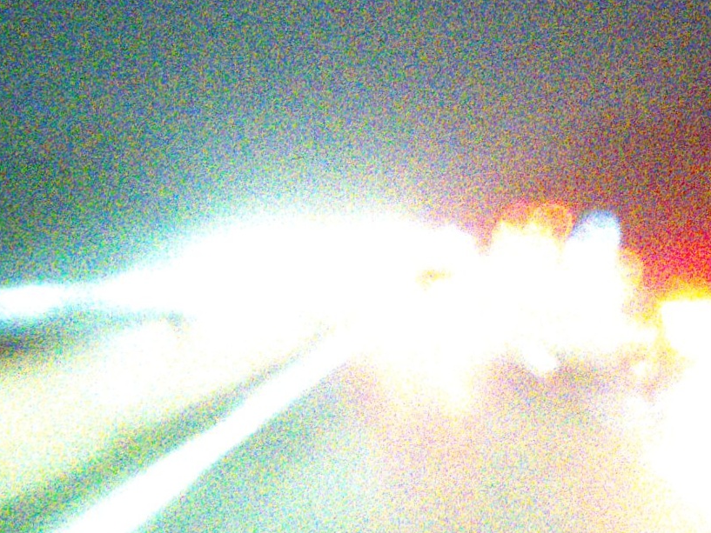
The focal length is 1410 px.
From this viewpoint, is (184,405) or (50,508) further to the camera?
(184,405)

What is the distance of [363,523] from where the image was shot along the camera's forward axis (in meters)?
8.68

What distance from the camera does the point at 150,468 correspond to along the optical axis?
11.2m

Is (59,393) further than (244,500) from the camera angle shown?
Yes

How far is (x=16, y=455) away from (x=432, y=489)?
297 cm

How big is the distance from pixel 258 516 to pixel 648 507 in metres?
2.55

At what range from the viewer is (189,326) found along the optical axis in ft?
58.8

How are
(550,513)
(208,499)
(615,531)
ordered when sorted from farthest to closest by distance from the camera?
(208,499) → (550,513) → (615,531)

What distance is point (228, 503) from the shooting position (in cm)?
975

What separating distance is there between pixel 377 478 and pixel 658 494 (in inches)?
84.8

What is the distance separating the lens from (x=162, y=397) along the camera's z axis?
1505cm

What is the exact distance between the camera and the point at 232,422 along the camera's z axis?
1484 centimetres

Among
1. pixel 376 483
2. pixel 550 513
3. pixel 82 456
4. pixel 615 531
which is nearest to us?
pixel 615 531

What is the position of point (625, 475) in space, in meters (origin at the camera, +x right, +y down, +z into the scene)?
(2.15, 1.59, 11.06)

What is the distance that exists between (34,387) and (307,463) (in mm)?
2172

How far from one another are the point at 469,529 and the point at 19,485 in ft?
10.7

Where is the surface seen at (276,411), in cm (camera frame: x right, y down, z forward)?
(-88, 156, 1601)

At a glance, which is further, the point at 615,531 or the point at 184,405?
the point at 184,405

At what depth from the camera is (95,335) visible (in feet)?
48.3

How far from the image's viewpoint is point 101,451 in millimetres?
12049

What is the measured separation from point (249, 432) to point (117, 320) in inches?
83.6

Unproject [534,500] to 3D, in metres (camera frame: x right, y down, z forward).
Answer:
(1.23, 1.54, 9.63)

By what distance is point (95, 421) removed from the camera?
12640mm
